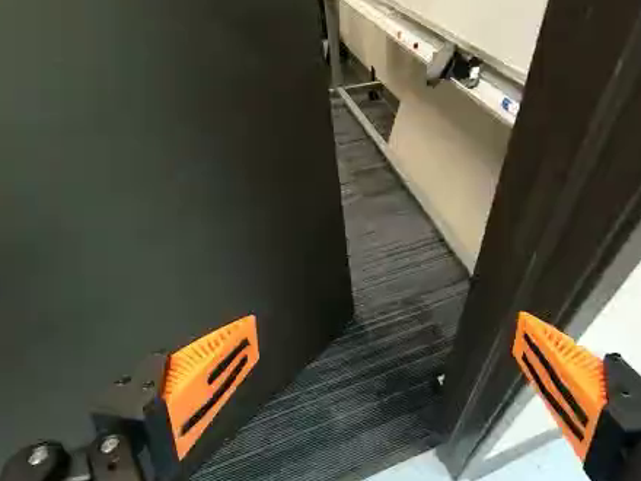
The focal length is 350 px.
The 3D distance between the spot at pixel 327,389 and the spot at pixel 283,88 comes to 79.4 centimetres.
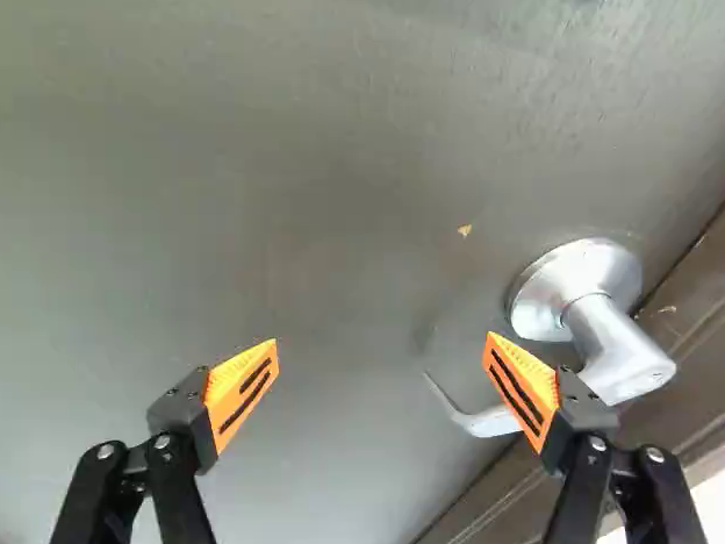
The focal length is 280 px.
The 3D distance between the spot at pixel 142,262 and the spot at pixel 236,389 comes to 10.3 centimetres.
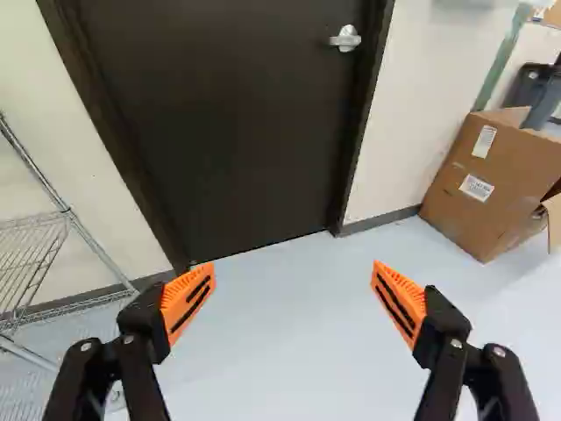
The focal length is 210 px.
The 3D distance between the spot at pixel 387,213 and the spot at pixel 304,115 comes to 88.5 centimetres.
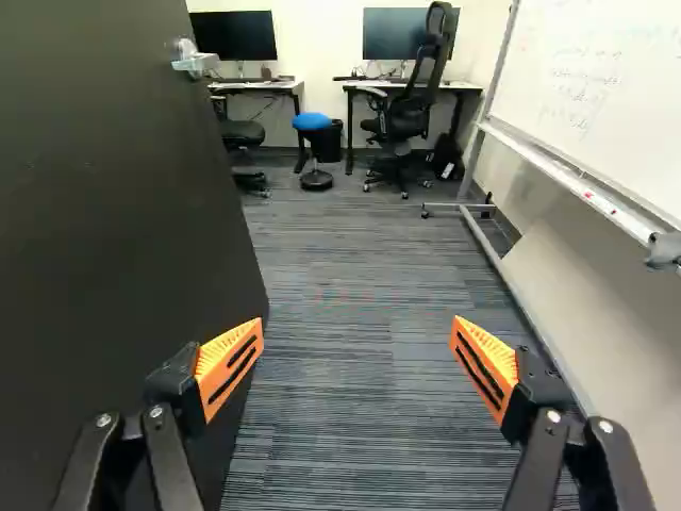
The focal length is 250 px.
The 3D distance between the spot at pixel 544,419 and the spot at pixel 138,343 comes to 59.2 centimetres.
